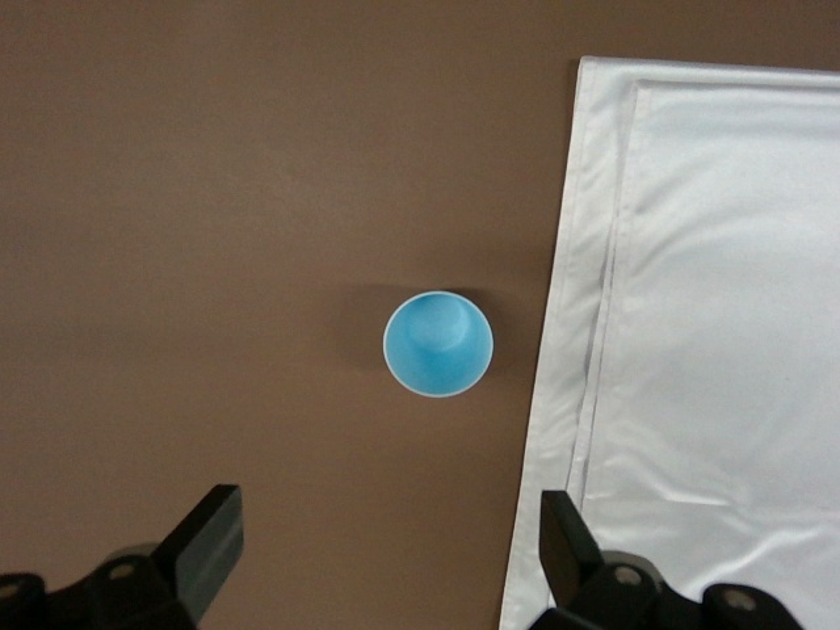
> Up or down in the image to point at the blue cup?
Up.
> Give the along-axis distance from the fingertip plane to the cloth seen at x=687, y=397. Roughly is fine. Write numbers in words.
Eleven inches.
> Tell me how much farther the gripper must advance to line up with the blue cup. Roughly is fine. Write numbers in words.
Eleven inches.
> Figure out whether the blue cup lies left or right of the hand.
Right.
